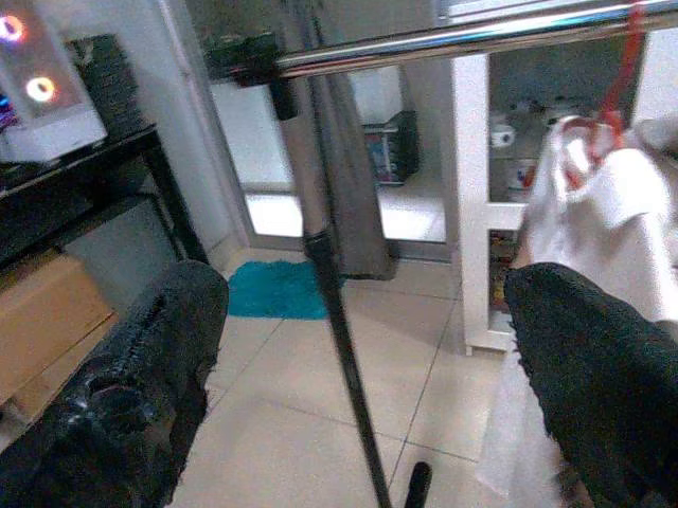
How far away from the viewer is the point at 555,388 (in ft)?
0.270

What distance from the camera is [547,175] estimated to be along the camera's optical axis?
41.3 cm

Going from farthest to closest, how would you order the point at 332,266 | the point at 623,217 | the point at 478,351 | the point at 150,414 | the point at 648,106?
the point at 478,351 > the point at 648,106 > the point at 332,266 > the point at 623,217 > the point at 150,414

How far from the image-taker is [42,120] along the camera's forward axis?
42.63 inches

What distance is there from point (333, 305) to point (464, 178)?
530 mm

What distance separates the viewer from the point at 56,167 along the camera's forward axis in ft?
3.721

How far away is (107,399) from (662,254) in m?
0.236

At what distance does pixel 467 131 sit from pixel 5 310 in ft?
3.812

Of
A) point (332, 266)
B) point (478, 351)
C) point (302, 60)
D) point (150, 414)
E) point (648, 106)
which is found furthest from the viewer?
point (478, 351)

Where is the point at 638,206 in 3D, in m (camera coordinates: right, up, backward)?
(0.156, 0.022, -0.222)

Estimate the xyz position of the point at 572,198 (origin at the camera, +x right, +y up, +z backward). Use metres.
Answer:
(0.149, 0.032, -0.272)

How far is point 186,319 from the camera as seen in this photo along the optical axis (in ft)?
0.262

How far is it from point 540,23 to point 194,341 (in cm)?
27.7

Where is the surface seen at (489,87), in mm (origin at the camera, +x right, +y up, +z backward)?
(278, 298, -786)

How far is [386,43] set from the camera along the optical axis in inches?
11.82

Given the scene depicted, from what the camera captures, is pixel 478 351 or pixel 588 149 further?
pixel 478 351

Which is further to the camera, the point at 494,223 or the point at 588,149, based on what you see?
the point at 494,223

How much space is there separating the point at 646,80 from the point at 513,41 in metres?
0.574

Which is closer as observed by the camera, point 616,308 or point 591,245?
point 616,308

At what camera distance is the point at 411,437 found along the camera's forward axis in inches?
38.59

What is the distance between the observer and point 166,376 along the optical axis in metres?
0.069

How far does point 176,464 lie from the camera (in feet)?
0.238

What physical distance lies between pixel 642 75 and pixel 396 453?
2.823 feet
